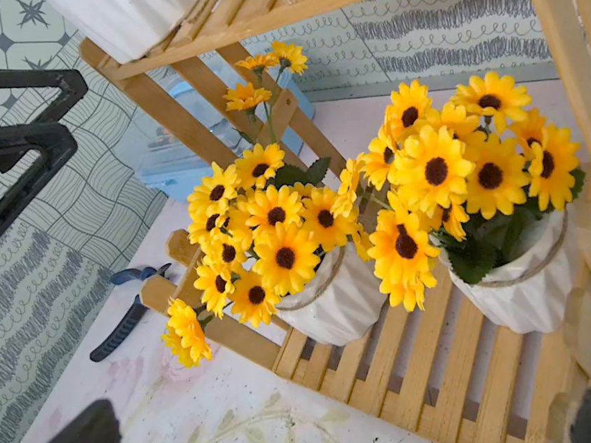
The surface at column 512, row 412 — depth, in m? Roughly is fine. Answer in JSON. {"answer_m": 0.31}
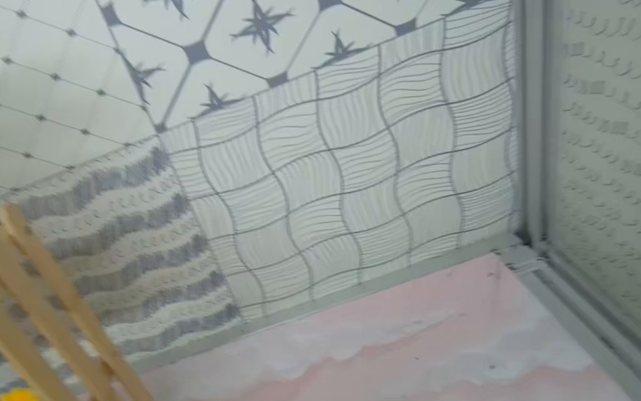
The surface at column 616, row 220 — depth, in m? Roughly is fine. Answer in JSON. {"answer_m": 0.46}
